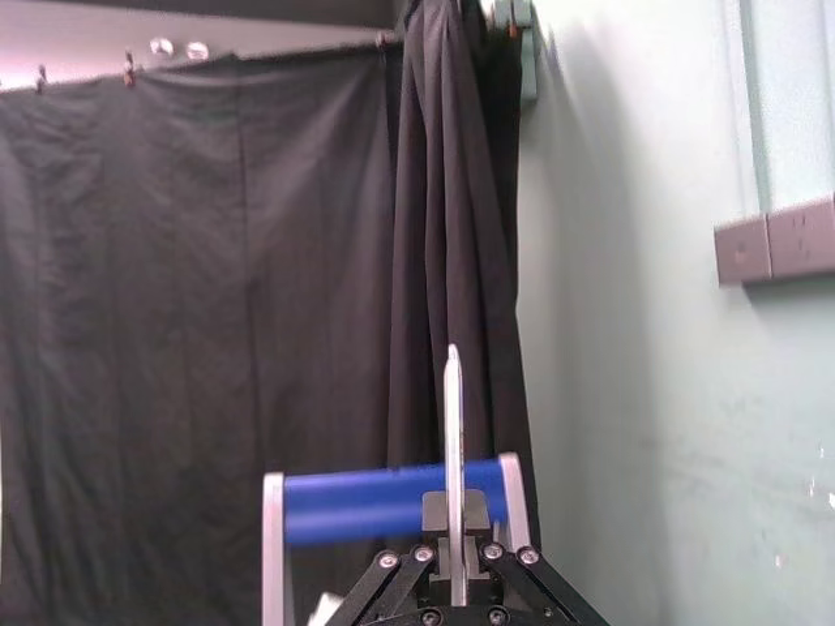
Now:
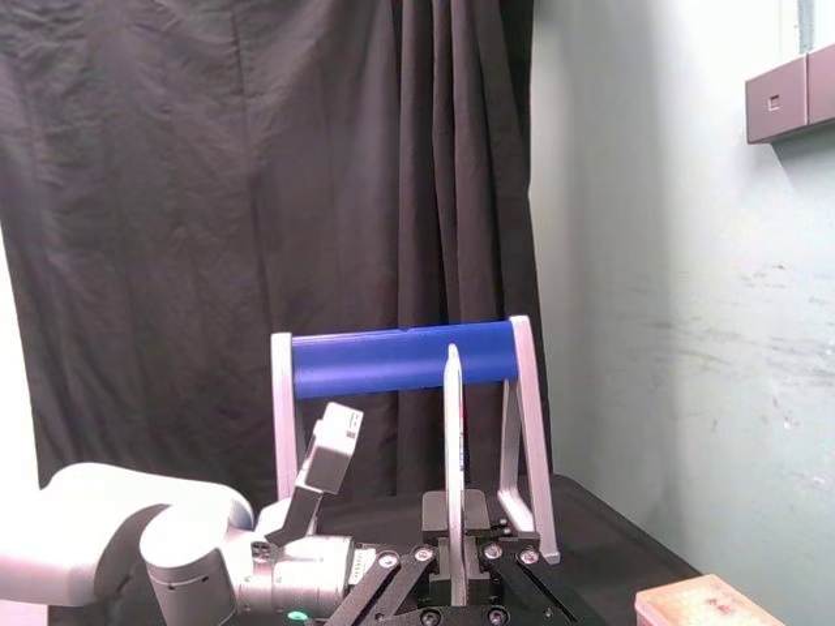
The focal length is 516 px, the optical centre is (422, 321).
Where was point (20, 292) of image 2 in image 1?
[7, 391]
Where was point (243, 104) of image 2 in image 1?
[244, 217]
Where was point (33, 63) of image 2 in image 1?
[48, 173]
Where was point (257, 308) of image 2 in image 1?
[248, 413]
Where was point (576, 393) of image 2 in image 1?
[565, 502]
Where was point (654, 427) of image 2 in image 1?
[645, 546]
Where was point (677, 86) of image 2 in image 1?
[652, 221]
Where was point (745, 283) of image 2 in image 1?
[726, 412]
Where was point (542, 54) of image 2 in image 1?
[527, 175]
